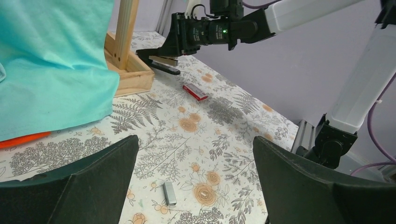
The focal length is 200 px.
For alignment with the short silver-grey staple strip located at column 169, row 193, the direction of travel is left.
